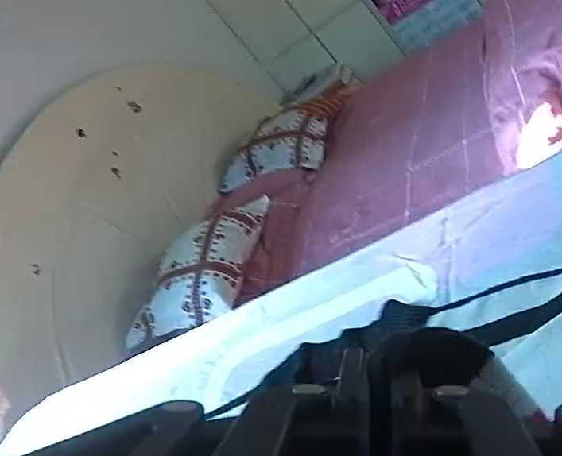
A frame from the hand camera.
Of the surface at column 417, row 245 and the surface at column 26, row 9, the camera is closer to the surface at column 417, row 245.
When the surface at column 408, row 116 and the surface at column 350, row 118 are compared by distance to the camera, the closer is the surface at column 408, row 116.
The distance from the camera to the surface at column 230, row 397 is 1.6 ft.
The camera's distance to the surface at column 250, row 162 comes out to 6.4 ft.
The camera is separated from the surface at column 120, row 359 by 4.9 ft.
